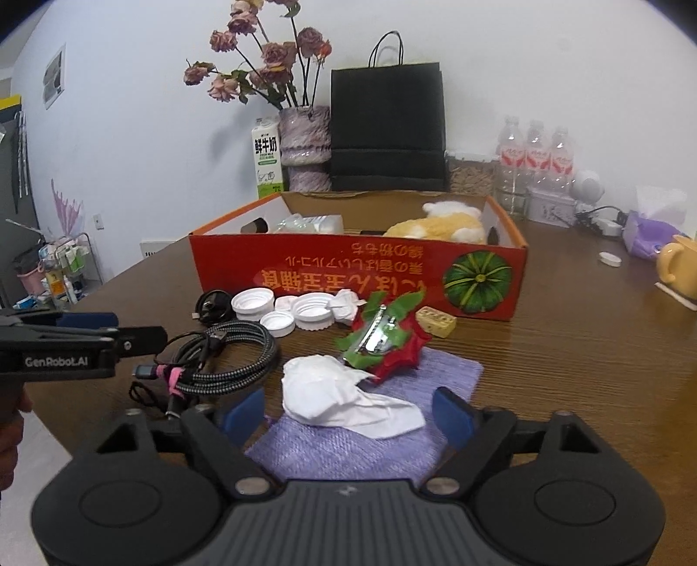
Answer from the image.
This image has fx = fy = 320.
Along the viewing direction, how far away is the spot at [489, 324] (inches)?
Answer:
about 10.5 in
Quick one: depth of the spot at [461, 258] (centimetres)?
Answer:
about 24.6 cm
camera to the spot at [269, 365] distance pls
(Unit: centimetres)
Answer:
about 22.5 cm
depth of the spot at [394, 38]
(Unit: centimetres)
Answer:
about 56.2 cm
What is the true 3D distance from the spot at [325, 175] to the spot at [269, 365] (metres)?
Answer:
about 0.634 m
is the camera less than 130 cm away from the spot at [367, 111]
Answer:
yep
